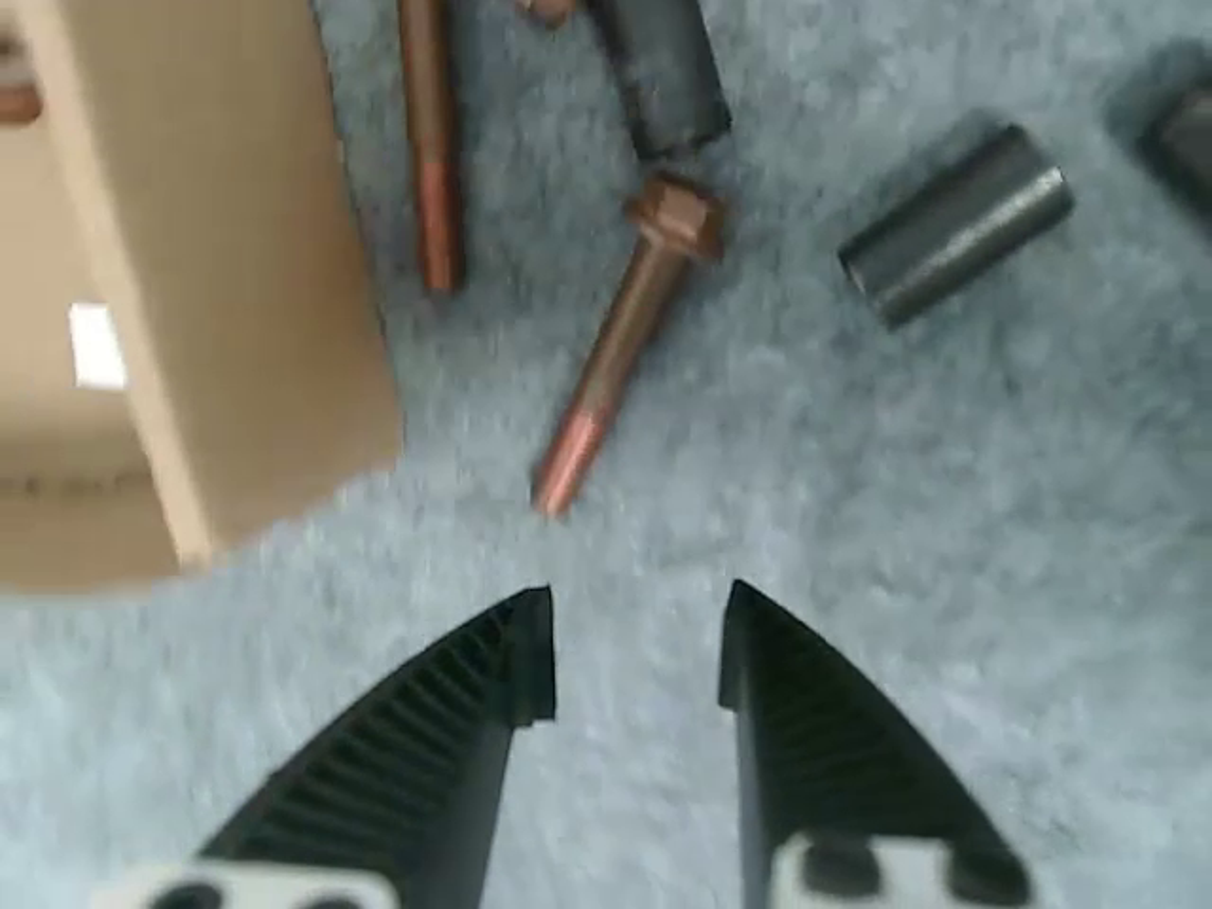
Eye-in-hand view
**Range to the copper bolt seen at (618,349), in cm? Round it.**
About 17 centimetres

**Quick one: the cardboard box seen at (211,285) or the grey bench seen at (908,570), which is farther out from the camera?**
The grey bench

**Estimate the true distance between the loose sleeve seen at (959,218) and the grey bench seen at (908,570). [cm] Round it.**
About 7 centimetres

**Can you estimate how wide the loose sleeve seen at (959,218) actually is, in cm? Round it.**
About 2 centimetres

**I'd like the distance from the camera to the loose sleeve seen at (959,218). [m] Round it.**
About 0.14 metres

